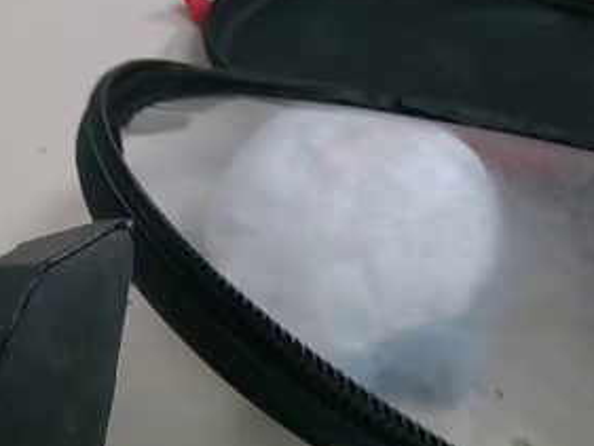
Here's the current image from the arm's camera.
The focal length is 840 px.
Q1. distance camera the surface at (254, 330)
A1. About 4.5 in

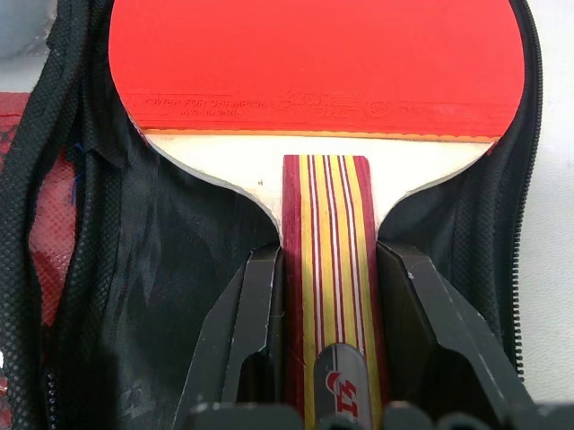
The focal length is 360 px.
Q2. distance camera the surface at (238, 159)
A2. About 4.1 in

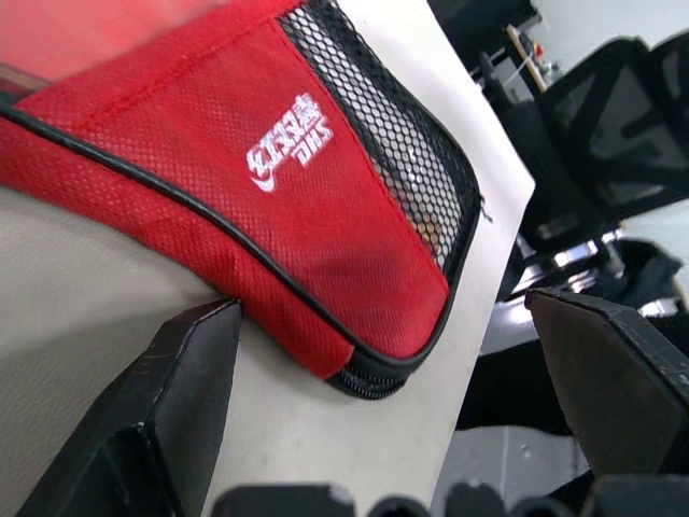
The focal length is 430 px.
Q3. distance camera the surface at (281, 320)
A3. About 4.1 in

